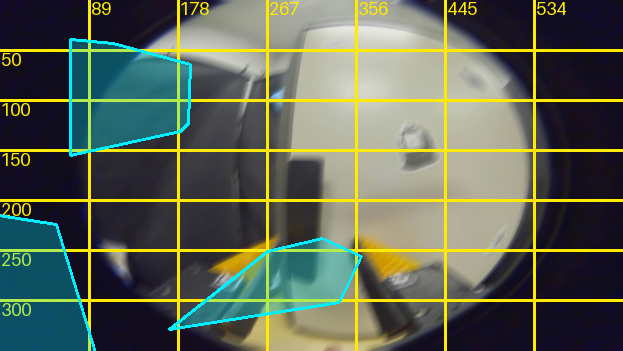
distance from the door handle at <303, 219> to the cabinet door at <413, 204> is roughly 0.110 metres
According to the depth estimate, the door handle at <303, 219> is 0.144 metres from the camera.
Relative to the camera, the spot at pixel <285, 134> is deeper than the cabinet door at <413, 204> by 0.055 metres.
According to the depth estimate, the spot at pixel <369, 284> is 0.076 metres from the camera.
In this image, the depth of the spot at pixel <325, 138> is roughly 0.165 metres.
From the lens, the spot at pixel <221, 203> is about 0.456 metres away.
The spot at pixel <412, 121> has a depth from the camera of 0.127 metres.
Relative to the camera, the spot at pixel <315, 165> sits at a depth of 0.137 metres.
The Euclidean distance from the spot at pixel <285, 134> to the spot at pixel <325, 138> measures 0.052 metres.
